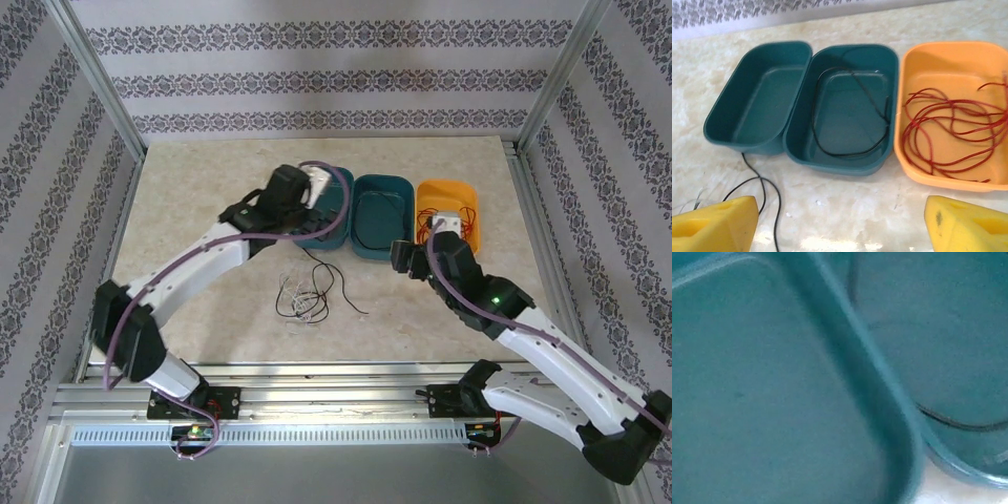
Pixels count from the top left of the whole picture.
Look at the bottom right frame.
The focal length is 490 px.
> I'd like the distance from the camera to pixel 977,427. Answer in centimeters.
Looks like 31.7 cm.
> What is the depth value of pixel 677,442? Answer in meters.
Close to 0.315 m.
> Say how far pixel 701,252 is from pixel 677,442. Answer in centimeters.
I get 13.9 cm.
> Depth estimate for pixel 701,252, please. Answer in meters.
Approximately 0.353 m.
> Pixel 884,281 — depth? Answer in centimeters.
Around 36.0 cm.
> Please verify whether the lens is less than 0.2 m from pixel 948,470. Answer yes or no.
no
